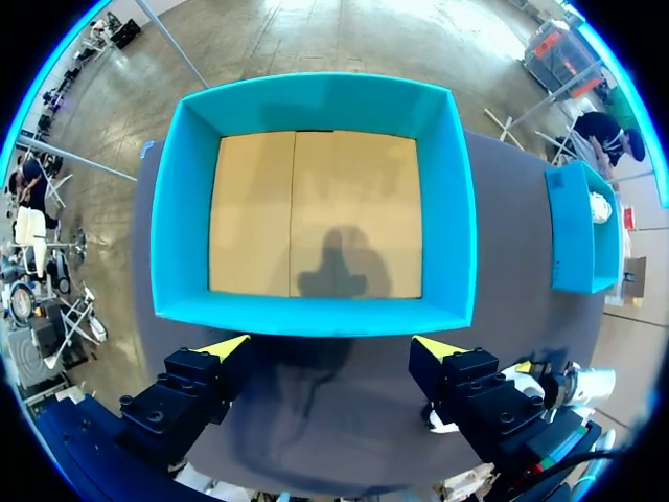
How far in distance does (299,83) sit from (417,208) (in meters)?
0.261

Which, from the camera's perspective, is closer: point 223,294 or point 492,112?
point 223,294

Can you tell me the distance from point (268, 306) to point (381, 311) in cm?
14.7

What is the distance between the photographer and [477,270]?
346mm

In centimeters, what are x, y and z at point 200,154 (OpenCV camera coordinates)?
(-21.0, -16.2, 27.9)

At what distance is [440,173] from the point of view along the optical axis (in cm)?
26.5

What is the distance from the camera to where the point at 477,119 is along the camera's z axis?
1138 millimetres

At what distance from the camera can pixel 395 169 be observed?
0.337m

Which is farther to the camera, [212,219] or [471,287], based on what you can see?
[212,219]

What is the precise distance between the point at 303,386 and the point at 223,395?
12.75 inches

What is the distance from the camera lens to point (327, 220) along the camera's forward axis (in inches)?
13.29

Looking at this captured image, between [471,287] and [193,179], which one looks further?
[193,179]

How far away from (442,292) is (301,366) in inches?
10.08

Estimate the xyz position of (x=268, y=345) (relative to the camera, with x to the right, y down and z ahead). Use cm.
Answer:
(-10.9, 15.1, 34.2)

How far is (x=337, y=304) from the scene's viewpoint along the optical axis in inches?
11.96

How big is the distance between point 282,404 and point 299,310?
0.750ft

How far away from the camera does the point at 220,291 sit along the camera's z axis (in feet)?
1.105

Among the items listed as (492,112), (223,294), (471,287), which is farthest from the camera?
(492,112)

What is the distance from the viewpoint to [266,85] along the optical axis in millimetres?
211

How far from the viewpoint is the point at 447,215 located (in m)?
0.254

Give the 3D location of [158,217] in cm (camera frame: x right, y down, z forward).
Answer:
(-21.1, -4.7, 20.4)

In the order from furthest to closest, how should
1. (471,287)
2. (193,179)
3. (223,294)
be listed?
(223,294)
(193,179)
(471,287)

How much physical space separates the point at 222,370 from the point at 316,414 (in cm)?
37.2
